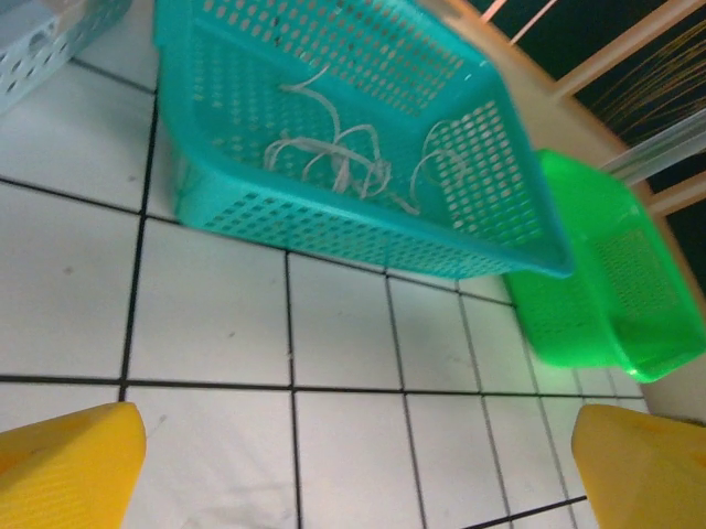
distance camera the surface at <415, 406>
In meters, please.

0.339 meters

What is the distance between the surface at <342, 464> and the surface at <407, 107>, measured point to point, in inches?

14.7 inches

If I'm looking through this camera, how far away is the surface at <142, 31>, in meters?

0.318 meters

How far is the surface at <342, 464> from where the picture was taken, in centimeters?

27.8 centimeters

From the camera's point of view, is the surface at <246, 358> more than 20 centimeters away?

Yes

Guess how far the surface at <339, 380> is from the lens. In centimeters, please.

30.3 centimeters

